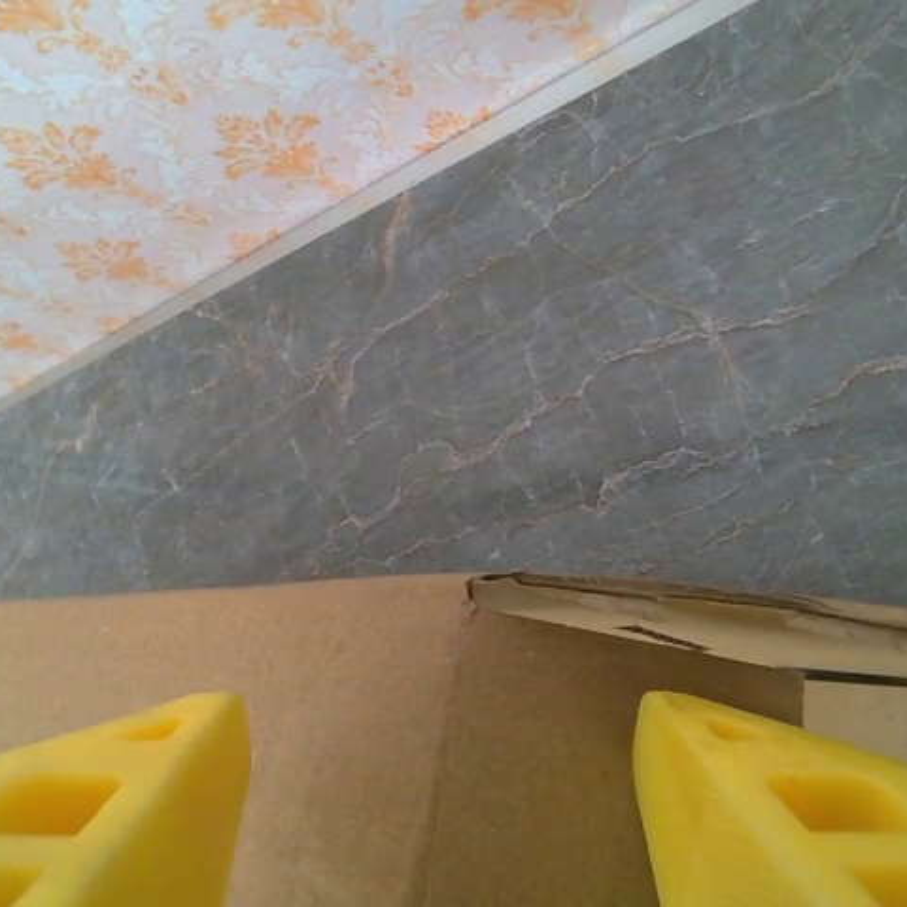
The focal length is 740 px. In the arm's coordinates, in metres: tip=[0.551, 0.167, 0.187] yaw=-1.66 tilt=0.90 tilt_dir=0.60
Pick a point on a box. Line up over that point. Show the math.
Box: pixel (441, 718)
Spot straight below the gripper: (443, 724)
Error right in the image ≈ -0.001 m
Error up in the image ≈ 0.000 m
Image right, in the arm's axes = (cos(yaw), sin(yaw)) = (cos(-1.66), sin(-1.66)) = (-0.089, -0.996)
Image up, in the arm's axes = (-sin(yaw), cos(yaw)) = (0.996, -0.089)
Move = error right · image right + error up · image up = -0.001 · (-0.089, -0.996) + 0.000 · (0.996, -0.089) = (0.000, 0.001) m
Target = tip + move = (0.551, 0.167) + (0.000, 0.001) = (0.551, 0.168) m
Length of the move = √(0.000² + 0.001²) = 0.001 m
Lined up already (within 0.02 m)? 0.001 < 0.02, so yes
